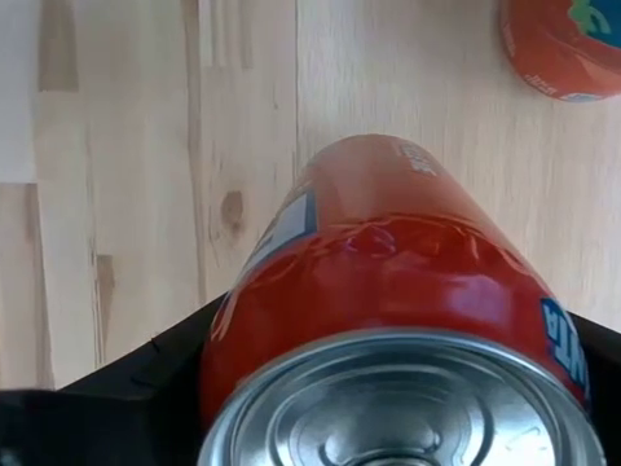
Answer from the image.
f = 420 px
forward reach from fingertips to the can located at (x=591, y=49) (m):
0.032
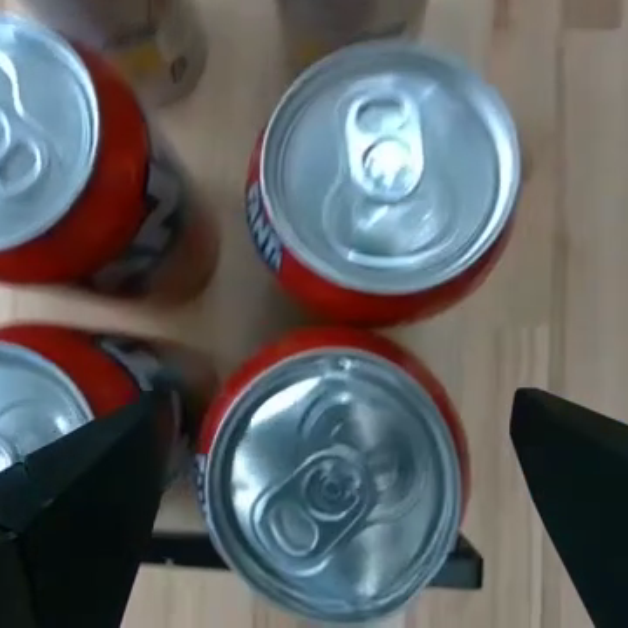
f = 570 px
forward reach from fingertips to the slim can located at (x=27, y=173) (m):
0.028
